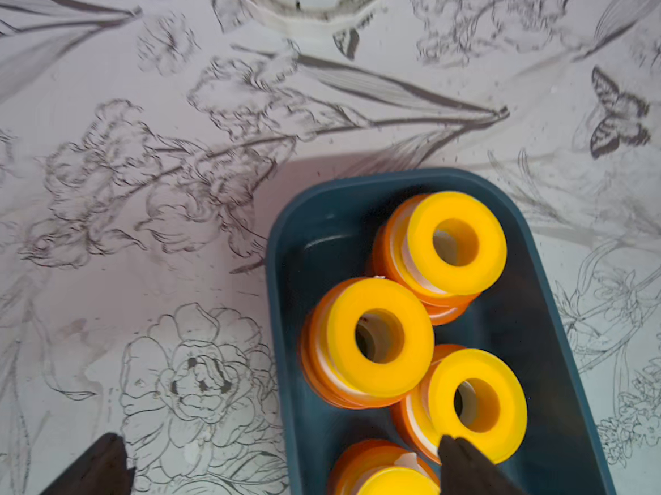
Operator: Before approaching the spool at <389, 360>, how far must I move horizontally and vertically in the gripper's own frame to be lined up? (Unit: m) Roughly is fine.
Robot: It's 0.06 m to the right and 0.07 m down in the gripper's frame.
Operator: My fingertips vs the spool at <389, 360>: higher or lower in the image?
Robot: The fingertips are lower in the image.
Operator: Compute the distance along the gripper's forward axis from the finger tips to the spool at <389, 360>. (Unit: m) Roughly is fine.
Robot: 0.10 m along the approach axis.
